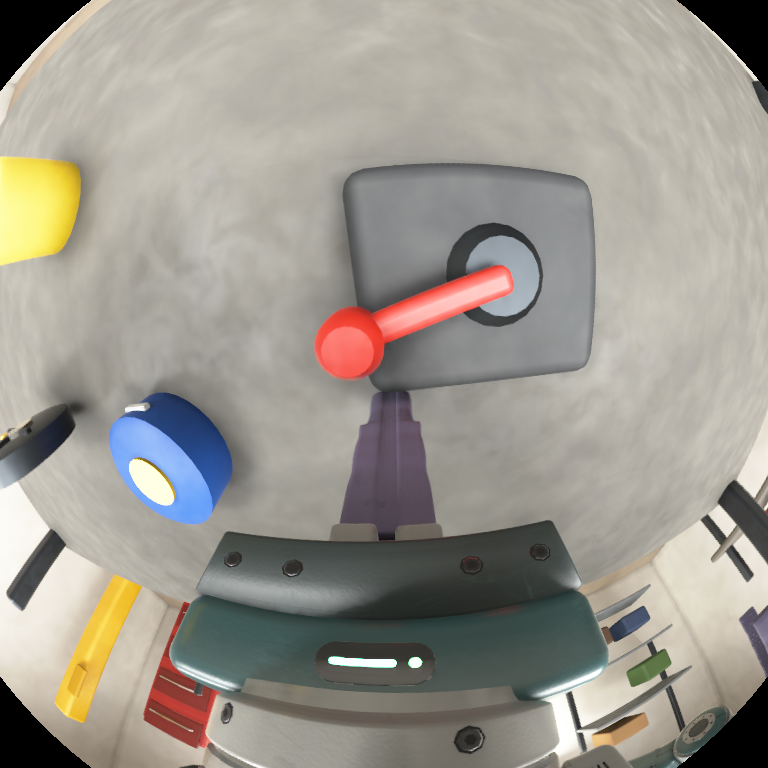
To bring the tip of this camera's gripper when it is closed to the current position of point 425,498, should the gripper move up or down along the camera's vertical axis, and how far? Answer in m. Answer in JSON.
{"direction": "down", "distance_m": 0.023}

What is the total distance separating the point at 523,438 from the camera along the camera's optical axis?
19.8cm

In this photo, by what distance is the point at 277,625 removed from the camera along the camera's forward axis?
37mm

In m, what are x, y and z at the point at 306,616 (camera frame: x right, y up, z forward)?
(-0.014, -0.043, 0.040)

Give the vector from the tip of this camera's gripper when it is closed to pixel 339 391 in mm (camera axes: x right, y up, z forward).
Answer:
(-32, 7, 13)

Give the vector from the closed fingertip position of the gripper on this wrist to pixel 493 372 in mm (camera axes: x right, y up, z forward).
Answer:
(54, 18, -20)

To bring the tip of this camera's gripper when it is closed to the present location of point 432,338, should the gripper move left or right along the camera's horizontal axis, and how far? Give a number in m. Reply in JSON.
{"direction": "right", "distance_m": 0.019}

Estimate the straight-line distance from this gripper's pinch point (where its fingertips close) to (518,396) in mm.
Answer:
88

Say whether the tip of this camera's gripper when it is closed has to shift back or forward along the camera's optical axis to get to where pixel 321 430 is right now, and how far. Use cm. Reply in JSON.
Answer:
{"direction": "forward", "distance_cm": 2.4}

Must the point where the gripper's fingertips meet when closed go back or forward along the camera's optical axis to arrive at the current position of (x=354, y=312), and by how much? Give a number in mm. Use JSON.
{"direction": "back", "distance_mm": 57}

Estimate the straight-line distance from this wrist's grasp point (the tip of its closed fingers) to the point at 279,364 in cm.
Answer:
7.4

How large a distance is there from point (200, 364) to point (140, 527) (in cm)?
30.2

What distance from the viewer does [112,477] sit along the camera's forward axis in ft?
0.736

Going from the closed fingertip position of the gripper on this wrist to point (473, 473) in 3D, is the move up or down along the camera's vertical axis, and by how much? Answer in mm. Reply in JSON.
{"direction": "down", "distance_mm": 57}

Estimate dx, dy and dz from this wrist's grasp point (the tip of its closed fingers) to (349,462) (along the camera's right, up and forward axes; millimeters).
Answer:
(-29, -45, 36)

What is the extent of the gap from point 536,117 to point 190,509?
35.7 centimetres

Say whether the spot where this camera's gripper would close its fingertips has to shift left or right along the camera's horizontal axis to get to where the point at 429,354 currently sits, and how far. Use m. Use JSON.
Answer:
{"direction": "right", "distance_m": 0.018}

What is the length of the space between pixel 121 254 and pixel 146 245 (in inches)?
1.16

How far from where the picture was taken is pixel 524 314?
0.131 metres

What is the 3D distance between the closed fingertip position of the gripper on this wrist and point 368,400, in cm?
2.1
